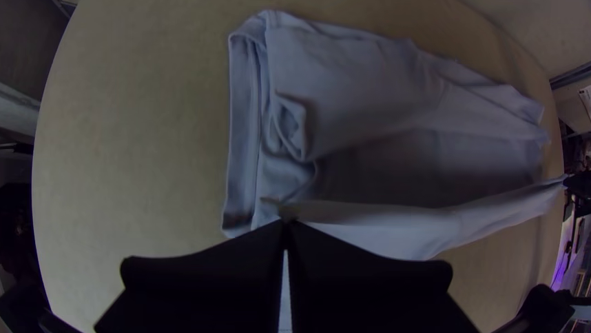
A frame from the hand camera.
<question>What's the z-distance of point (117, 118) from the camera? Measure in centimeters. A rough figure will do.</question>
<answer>19cm, roughly.</answer>
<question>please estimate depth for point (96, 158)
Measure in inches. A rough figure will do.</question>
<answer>Estimated at 7in.</answer>
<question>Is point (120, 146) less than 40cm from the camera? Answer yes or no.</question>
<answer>Yes.</answer>
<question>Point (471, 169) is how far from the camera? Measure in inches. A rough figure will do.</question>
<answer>It's about 10in away.</answer>
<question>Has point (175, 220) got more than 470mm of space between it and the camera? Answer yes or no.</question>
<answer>No.</answer>
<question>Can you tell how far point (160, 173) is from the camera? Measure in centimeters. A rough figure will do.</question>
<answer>It's roughly 19cm from the lens.</answer>
